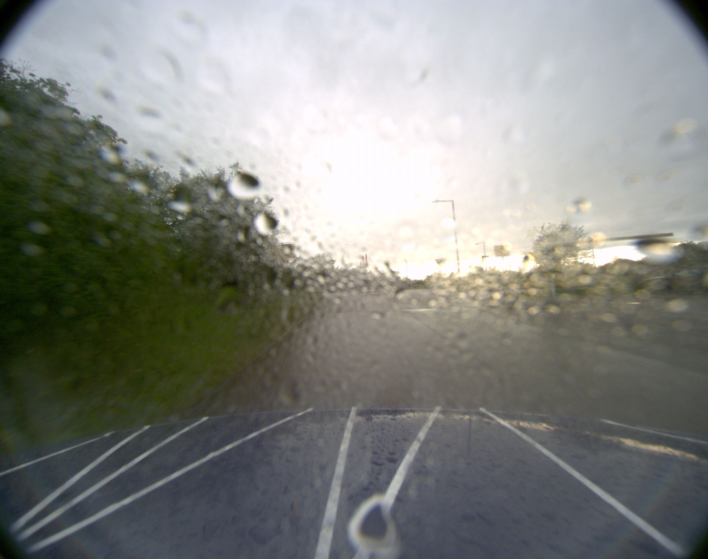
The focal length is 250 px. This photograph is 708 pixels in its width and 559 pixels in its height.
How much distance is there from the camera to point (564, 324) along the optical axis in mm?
7170

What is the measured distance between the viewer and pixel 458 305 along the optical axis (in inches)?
508

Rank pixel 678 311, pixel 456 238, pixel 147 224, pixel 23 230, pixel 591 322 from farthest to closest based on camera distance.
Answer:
pixel 456 238
pixel 678 311
pixel 591 322
pixel 147 224
pixel 23 230

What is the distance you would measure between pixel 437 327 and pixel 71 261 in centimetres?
786

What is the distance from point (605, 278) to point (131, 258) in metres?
36.6

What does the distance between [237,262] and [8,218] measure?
8.81m

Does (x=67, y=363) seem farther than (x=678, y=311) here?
No

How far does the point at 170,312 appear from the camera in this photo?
5577mm

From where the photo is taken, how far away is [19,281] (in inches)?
77.4

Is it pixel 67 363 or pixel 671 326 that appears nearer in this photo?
pixel 67 363

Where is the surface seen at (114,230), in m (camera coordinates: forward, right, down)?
(2.94, -2.84, -0.61)

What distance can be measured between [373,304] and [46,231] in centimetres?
1361

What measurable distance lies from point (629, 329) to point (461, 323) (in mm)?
3881

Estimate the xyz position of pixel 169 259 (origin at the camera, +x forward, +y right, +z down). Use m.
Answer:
(3.73, -2.78, -0.35)

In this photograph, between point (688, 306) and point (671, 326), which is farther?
point (688, 306)

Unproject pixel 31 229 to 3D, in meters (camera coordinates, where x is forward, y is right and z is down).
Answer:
(2.08, -2.71, -0.44)

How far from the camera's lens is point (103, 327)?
2644mm

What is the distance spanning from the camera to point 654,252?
4846cm

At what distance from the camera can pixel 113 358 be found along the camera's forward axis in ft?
10.2

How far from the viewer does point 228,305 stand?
12.0 m

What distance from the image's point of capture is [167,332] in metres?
5.44

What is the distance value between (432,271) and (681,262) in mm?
45557

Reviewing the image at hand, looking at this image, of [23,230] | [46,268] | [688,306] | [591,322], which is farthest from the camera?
[688,306]
